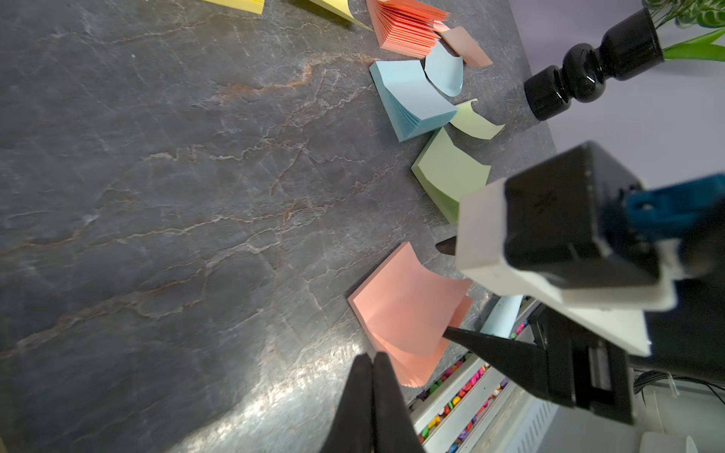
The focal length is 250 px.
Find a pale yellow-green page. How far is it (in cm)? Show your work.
Pixel: (469, 121)
Opposite edges: (456, 104), (492, 138)
Size in the image = sqrt((492 - 456)^2 + (138 - 104)^2) = 50 px
Physical size ≈ 6.4 cm
Depth = focal length * physical size / size in the image = 250 * 6.4 / 50 = 32.0 cm
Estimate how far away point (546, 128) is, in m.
0.560
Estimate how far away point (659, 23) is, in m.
0.411
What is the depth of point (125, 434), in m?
0.113
